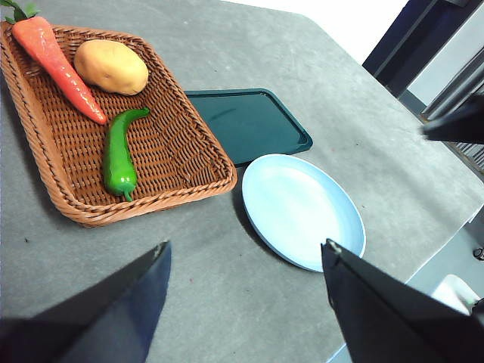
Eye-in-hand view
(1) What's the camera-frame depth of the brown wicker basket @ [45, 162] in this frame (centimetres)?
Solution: approx. 30.1 centimetres
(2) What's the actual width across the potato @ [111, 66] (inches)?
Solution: approx. 2.5 inches
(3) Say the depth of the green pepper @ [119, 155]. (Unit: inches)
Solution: approx. 14.6 inches
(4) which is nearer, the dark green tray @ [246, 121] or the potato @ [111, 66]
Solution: the potato
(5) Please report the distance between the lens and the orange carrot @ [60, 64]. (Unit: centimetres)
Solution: approx. 39.4 centimetres
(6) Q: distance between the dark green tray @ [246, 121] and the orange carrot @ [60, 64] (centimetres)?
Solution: approx. 29.2 centimetres
